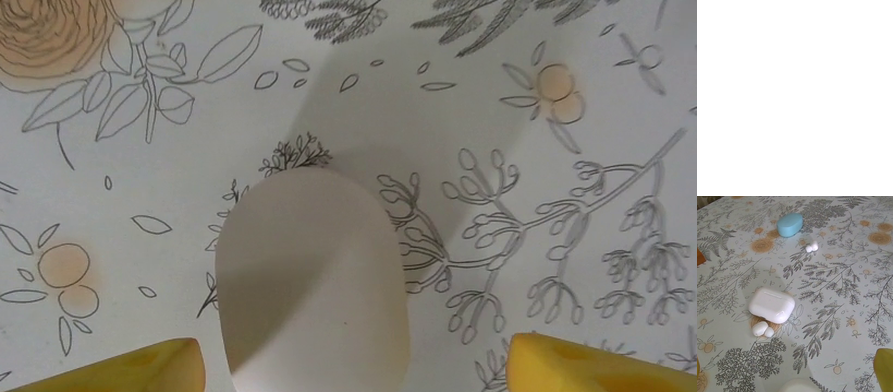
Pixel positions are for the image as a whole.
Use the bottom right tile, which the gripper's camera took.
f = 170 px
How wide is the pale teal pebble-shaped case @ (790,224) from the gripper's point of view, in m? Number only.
0.052
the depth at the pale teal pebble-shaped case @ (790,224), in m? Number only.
0.334
